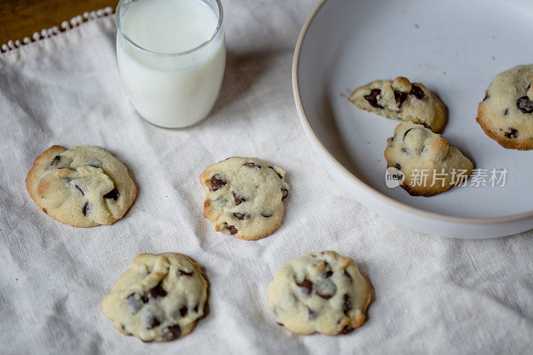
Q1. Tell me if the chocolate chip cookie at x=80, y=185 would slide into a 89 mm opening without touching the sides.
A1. Yes

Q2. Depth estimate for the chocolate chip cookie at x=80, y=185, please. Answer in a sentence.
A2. Relative to the camera, the chocolate chip cookie at x=80, y=185 sits at a depth of 482 mm.

